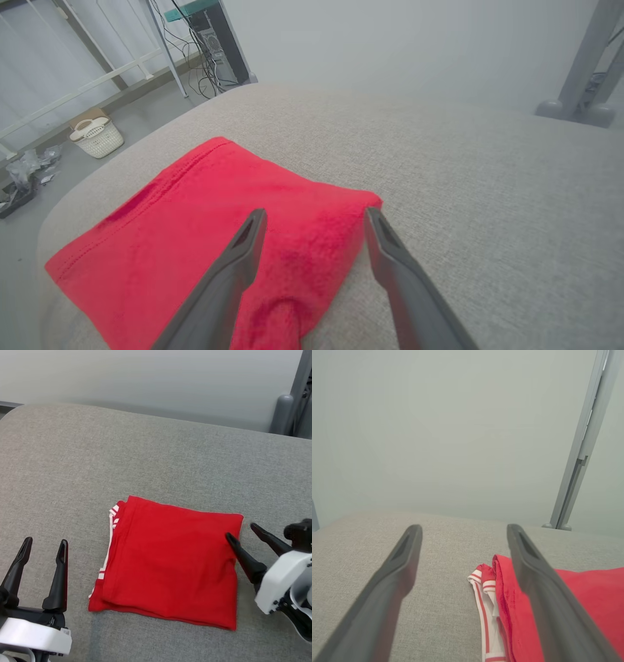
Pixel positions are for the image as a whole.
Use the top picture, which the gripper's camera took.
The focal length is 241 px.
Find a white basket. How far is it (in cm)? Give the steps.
Pixel: (96, 136)
Endpoints: (80, 147), (113, 124)
Span in the image = sqrt((113 - 80)^2 + (147 - 124)^2) = 40 px
Physical span: about 17.6 cm
Depth = focal length * physical span / span in the image = 241 * 17.6 / 40 = 106.0 cm
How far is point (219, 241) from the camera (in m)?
0.161
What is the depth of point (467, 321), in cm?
11.9
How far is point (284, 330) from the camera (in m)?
0.119
